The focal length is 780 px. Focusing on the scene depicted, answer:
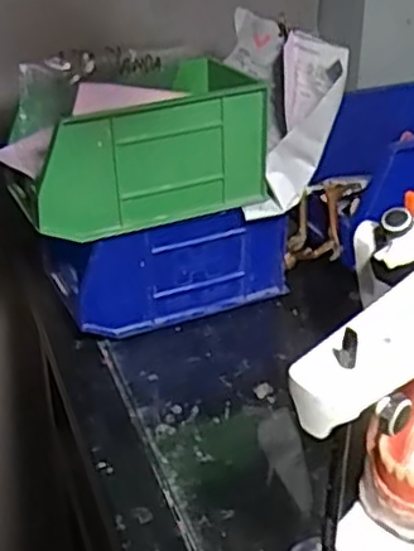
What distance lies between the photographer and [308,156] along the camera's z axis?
0.515m

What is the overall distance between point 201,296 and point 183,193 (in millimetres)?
92

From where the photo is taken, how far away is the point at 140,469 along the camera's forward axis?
455mm

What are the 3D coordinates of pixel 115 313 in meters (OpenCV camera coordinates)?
(-0.065, 0.027, 0.547)

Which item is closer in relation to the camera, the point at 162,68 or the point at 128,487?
the point at 128,487

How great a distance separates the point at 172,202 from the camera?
520mm

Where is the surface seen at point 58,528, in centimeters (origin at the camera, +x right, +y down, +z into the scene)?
(-18.5, 31.5, 96.6)

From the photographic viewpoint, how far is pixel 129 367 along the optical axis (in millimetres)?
533

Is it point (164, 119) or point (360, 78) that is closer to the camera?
point (164, 119)

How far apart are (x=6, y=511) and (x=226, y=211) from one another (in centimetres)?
58.9

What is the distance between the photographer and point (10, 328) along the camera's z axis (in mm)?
836

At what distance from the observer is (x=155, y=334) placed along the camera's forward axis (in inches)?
22.21

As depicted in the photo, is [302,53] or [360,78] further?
[360,78]

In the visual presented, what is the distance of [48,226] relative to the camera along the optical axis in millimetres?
481

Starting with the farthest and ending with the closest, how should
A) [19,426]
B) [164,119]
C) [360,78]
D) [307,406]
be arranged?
[19,426]
[360,78]
[164,119]
[307,406]

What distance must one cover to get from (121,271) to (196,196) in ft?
0.239

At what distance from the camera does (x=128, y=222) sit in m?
0.511

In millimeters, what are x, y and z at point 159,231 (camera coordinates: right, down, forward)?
(-32, -30, 526)

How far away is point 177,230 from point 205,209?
0.077ft

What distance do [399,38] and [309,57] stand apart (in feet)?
0.829

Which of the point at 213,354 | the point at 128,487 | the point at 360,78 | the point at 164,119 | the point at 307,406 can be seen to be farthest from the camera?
the point at 360,78

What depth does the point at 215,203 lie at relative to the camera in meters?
0.532

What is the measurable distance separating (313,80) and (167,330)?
20.4 centimetres
